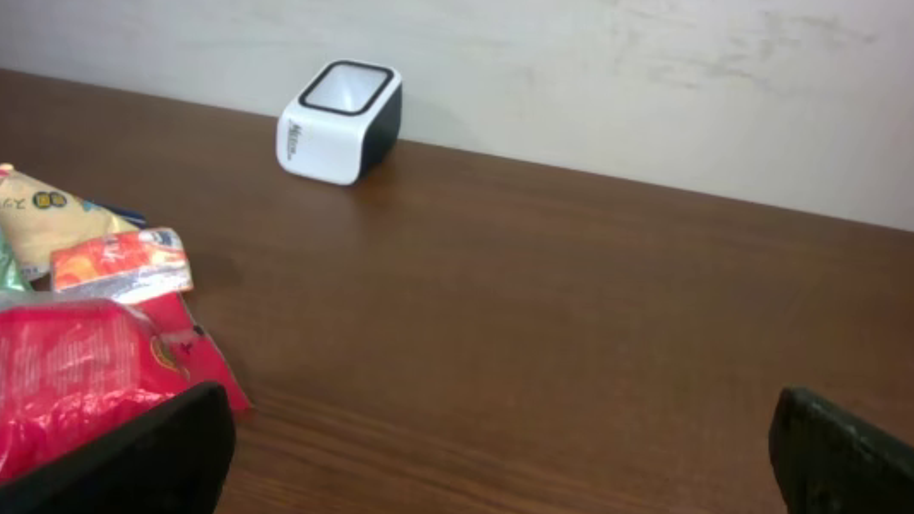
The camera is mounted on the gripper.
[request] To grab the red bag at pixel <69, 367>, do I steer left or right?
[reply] Left.
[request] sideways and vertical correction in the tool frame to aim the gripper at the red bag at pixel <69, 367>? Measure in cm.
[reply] 20.5 centimetres to the left, 10.6 centimetres down.
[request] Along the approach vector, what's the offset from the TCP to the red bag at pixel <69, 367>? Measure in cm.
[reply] 13.3 centimetres.
